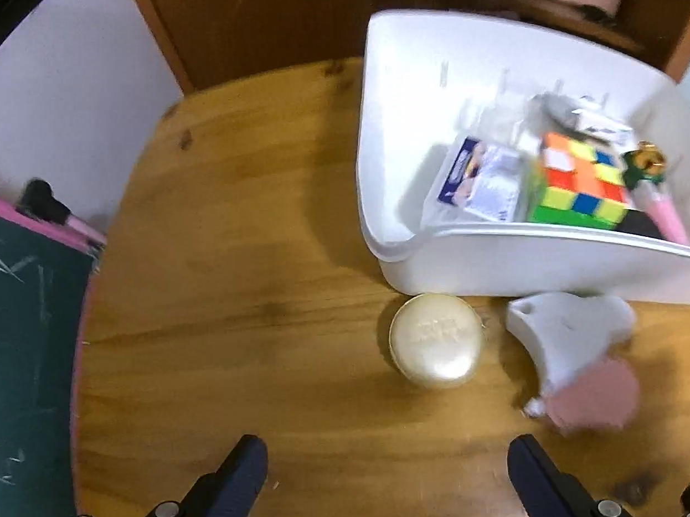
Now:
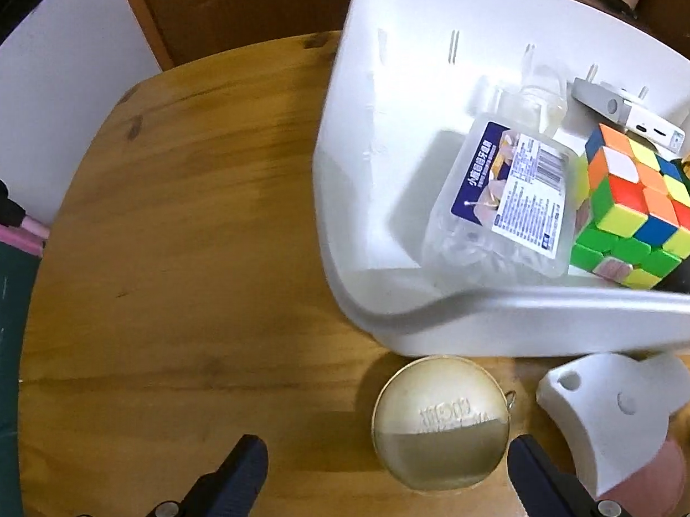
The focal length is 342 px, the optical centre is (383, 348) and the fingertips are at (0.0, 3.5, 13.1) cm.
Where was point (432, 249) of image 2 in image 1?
[426, 225]
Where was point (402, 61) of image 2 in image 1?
[404, 87]
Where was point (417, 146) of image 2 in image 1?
[417, 157]
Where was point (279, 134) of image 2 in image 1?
[312, 148]
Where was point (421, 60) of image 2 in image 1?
[420, 85]
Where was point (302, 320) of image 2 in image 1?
[337, 277]
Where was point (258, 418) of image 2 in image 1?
[305, 344]
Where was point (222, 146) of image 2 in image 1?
[265, 157]
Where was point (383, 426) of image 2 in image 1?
[396, 337]
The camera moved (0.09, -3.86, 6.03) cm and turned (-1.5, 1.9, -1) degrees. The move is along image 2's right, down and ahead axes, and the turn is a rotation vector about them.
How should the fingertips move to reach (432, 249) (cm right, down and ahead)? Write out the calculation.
Same point in image 1: (426, 225)
Lens distortion: too large to triangulate
Depth by eye ≈ 13.8 cm
Right of the camera = (x - centre x) * depth / focal length = (432 - 383) * 13.8 / 342 = 2.0 cm
Down from the camera = (y - centre y) * depth / focal length = (249 - 348) * 13.8 / 342 = -4.0 cm
Offset = (right, down, depth) - fingertips = (2.0, -4.0, 13.8) - (0.0, 3.5, 13.1) = (2.0, -7.5, 0.7) cm
If I closed now, would that point be between the fingertips? no
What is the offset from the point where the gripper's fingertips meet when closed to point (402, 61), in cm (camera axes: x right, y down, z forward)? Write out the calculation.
Same point in image 1: (404, 87)
Lens distortion: too large to triangulate
Depth by eye ≈ 18.5 cm
Right of the camera ≈ 1.3 cm
Down from the camera ≈ -21.1 cm
Offset = (right, down, depth) - fingertips = (1.3, -21.1, 18.5) - (0.0, 3.5, 13.1) = (1.3, -24.6, 5.4) cm
If I closed now, would that point be between the fingertips? no
